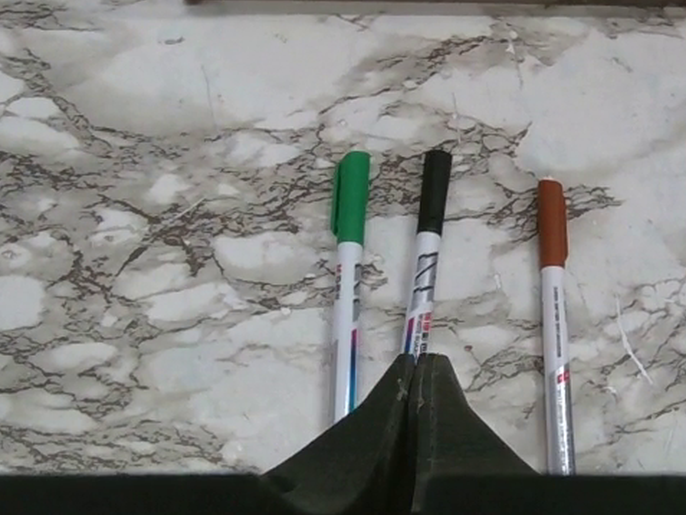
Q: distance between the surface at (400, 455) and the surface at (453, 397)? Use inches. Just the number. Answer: 1.0
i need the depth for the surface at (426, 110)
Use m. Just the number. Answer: 0.292
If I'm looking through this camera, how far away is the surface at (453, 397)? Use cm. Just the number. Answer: 10.9
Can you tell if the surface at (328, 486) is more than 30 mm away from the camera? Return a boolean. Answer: True
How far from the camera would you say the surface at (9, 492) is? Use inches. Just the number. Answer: 1.4
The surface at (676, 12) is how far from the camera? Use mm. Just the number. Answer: 334
